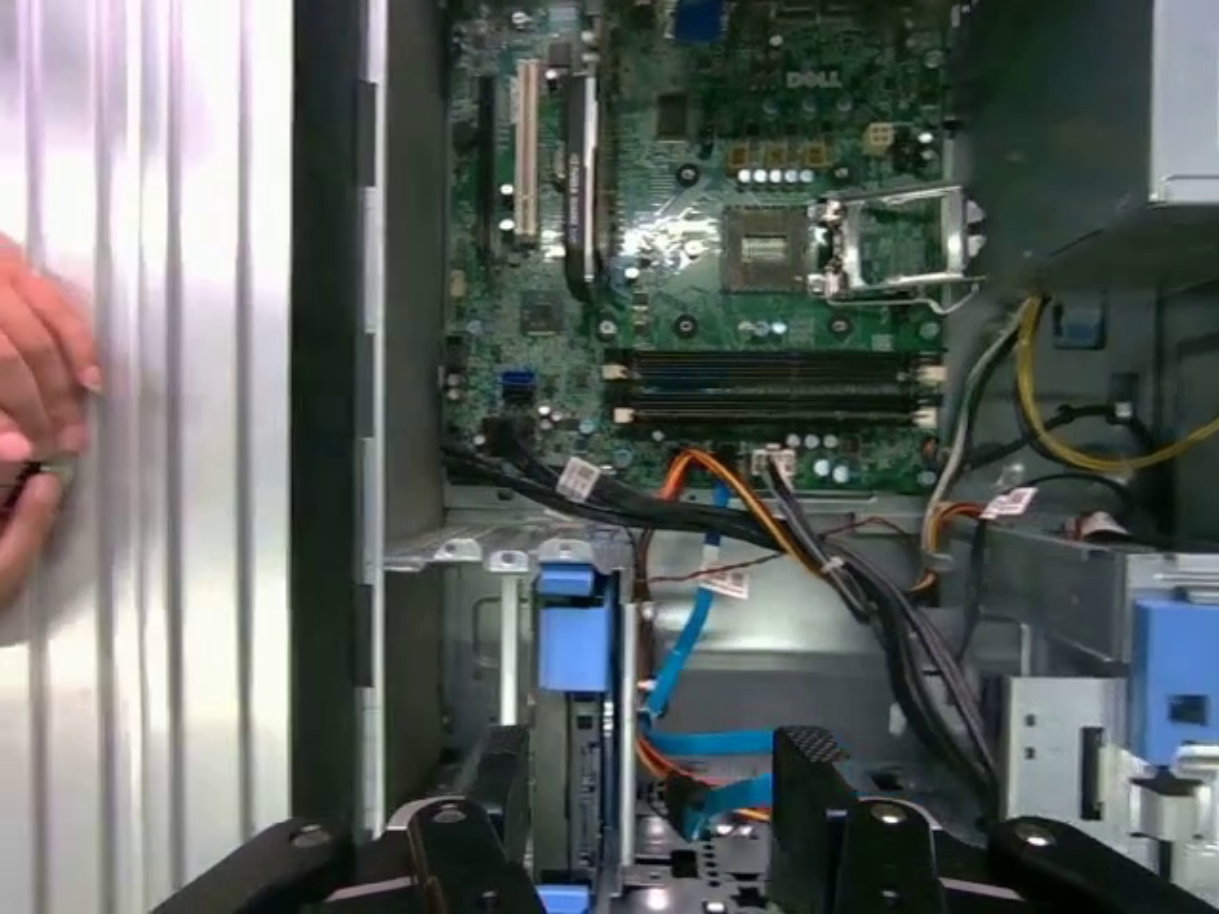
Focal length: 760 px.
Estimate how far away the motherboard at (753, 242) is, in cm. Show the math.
Physical size ≈ 24.1 cm
Edges: (451, 236), (944, 247)
Apparent size = sqrt((944 - 451)^2 + (247 - 236)^2) = 493 px
Depth = focal length * physical size / apparent size = 760 * 24.1 / 493 = 37.2 cm
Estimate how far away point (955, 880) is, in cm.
10.4
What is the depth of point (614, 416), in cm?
36.4
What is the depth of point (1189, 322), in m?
0.349
